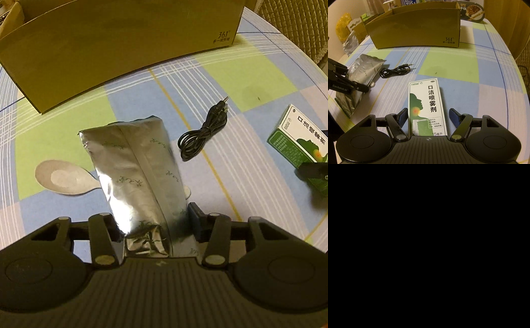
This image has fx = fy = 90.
Query: From the camera, how far is the green-and-white spray box at pixel (426, 101) (m)?
Result: The photo places the green-and-white spray box at pixel (426, 101) at a depth of 0.125 m.
Query: i need the depth for the open carton at pixel (416, 30)
Give it in m.
Result: The open carton at pixel (416, 30) lies at roughly 0.247 m from the camera.
Query: Camera distance of pixel (414, 51) (m)?
Result: Looking through the camera, pixel (414, 51) is about 0.286 m away.
Query: At what distance from the camera does pixel (411, 68) appear (m)?
Result: Pixel (411, 68) has a depth from the camera of 0.244 m.
Query: closer to camera: pixel (491, 60) or pixel (448, 93)?
Result: Of pixel (491, 60) and pixel (448, 93), the lower depth value goes to pixel (448, 93).
